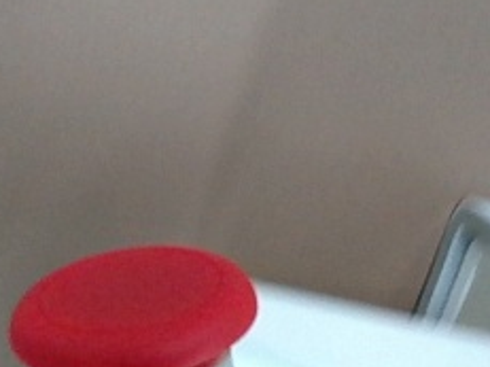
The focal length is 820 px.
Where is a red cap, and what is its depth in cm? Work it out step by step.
Location: (134, 323)
Endpoints: (11, 345), (255, 304)
Size in pixels = √((255 - 11)² + (345 - 304)²) = 247 px
Physical size ≈ 3.9 cm
Distance = focal length × physical size / size in pixels = 820 × 3.9 / 247 = 12.9 cm
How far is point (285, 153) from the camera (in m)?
0.38
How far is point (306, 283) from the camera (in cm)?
40.3
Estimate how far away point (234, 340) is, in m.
0.13
